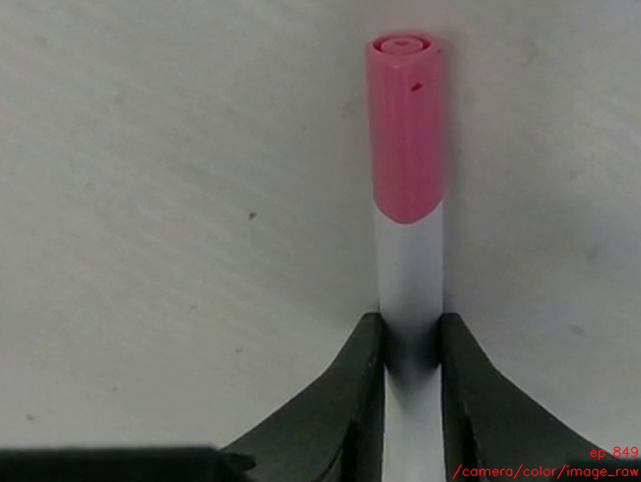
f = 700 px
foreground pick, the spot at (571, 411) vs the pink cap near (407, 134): pink cap near (407, 134)
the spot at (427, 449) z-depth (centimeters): 16.4
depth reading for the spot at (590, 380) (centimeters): 15.3
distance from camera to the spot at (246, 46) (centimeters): 12.1
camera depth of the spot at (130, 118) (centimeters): 13.3
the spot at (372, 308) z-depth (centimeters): 15.1
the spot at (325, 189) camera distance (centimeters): 13.5
